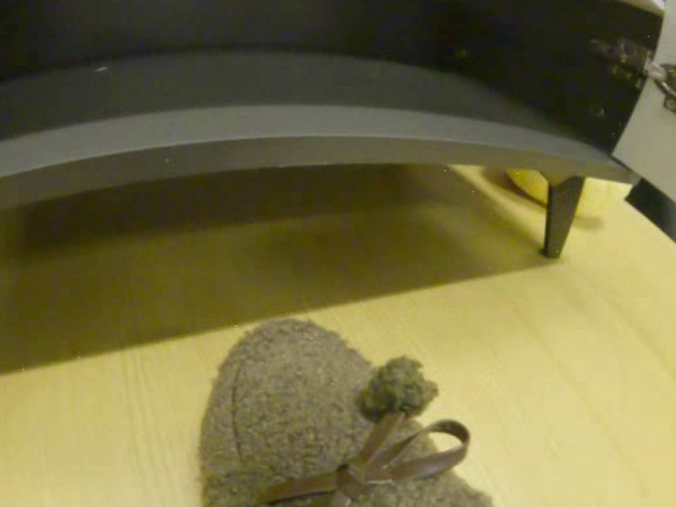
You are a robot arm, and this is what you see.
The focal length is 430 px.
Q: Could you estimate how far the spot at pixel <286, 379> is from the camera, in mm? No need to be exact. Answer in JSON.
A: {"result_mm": 133}
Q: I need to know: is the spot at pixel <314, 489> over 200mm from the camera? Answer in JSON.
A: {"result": false}
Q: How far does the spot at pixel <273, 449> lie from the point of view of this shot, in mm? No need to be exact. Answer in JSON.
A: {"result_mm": 107}
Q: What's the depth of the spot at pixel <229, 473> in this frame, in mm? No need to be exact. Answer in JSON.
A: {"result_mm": 103}
